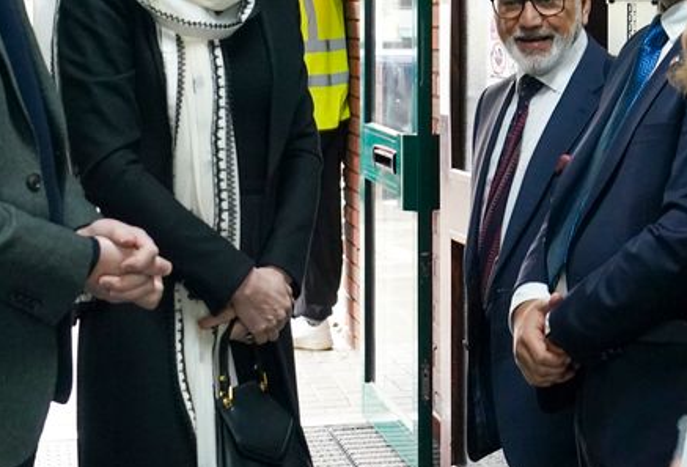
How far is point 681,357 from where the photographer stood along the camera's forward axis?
2.30 meters

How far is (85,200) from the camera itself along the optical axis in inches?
80.9

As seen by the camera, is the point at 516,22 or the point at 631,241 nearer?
the point at 631,241

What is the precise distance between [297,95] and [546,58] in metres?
0.63

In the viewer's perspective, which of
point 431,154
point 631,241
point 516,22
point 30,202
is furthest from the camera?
point 431,154

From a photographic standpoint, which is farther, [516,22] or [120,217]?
[516,22]

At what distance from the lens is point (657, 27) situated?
7.77 ft

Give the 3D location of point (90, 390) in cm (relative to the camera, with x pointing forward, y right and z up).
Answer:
(238, -39, -24)

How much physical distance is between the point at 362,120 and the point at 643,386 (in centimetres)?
358

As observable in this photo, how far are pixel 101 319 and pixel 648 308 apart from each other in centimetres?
83

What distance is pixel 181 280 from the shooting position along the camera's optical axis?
2.32 metres

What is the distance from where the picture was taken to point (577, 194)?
2496 mm

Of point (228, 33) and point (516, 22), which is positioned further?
point (516, 22)

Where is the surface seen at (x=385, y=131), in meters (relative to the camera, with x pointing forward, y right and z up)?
(4.49, 0.13, 0.30)

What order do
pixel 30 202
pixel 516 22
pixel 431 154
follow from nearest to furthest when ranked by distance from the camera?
pixel 30 202 < pixel 516 22 < pixel 431 154

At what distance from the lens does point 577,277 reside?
2.39m

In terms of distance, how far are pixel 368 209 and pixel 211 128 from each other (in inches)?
122

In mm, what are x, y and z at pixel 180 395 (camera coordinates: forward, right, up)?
(2370, -252, -249)

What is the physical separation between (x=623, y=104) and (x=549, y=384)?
468 mm

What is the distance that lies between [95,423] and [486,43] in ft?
6.31

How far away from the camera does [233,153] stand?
7.81 ft

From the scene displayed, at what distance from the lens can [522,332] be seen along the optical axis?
246 centimetres

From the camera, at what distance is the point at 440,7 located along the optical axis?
4218mm
